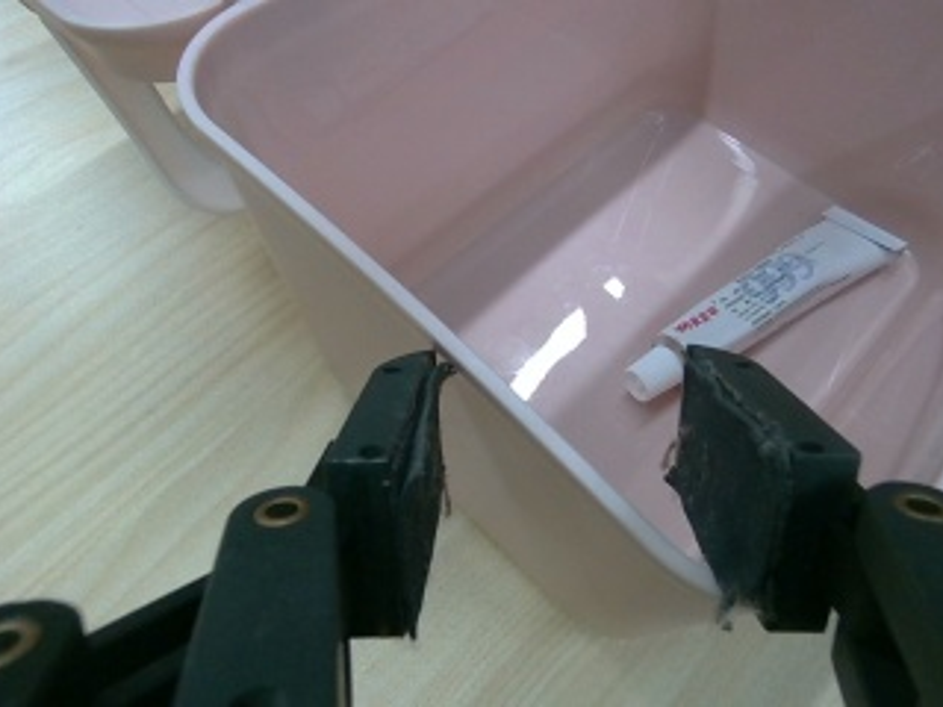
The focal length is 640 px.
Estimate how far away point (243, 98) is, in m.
0.142
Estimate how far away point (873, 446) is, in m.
0.221
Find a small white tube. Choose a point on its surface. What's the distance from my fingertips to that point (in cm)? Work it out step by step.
Where the fingertips would meet: pixel (567, 390), depth ≈ 11.2 cm
Small white tube: pixel (841, 248), depth ≈ 24.5 cm
Forward = object depth - fingertip depth = 24.5 - 11.2 = 13.3 cm
Right of the fingertips ≈ 11.8 cm
Down from the fingertips ≈ -4.7 cm
Total distance = √(forward² + right² + down²) = √(13.3² + 11.8² + (-4.7)²) = 18.4 cm
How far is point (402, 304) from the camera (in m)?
0.089
